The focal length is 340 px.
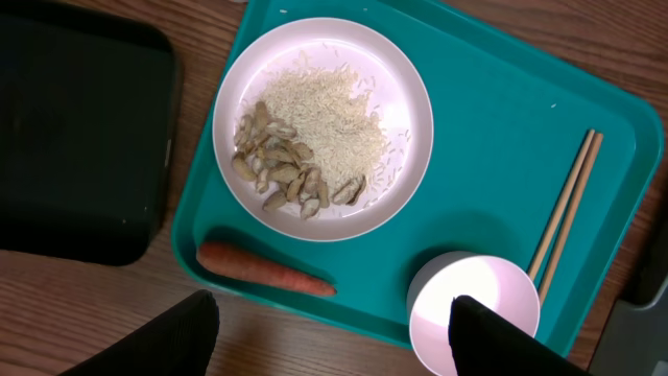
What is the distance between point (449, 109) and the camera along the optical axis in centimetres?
31.5

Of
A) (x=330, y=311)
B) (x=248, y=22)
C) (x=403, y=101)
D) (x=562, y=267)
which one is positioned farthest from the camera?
(x=562, y=267)

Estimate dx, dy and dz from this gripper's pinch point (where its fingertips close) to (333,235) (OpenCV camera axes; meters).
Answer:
(0.000, 0.008, 0.210)

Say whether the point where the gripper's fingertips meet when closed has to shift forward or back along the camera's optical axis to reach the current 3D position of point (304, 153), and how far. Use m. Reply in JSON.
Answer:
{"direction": "forward", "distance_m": 0.188}

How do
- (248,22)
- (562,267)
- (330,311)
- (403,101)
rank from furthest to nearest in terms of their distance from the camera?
(562,267) → (330,311) → (403,101) → (248,22)

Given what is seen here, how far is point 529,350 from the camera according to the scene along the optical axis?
0.063m

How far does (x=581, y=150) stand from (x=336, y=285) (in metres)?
0.276

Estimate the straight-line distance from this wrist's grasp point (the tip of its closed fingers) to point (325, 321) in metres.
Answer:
0.241

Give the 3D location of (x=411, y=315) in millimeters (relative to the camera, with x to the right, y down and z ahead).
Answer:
(69, 114, 303)

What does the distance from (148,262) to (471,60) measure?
34.9 cm

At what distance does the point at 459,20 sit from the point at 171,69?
25.0 cm

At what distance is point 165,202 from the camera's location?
0.300 m

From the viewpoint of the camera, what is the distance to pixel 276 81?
0.290 metres

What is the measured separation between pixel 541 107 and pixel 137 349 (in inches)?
14.52

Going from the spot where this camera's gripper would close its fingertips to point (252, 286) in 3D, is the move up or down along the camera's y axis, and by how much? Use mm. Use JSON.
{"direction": "down", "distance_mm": 56}

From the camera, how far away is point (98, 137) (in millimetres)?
285

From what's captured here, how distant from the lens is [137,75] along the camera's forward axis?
281mm

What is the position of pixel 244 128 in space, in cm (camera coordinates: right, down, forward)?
(-7.7, -5.1, 28.7)

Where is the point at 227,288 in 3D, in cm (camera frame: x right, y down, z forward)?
(-9.7, 8.9, 30.3)

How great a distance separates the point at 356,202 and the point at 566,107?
22.6 cm

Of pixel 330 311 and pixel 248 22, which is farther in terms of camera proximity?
pixel 330 311

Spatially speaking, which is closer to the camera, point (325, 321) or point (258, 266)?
point (258, 266)

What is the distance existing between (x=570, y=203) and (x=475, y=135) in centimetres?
12.4

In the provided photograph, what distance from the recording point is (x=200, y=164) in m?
0.287

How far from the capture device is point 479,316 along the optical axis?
3.09 inches

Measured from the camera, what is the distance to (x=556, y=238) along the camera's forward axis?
344mm

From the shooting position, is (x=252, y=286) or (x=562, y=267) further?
(x=562, y=267)
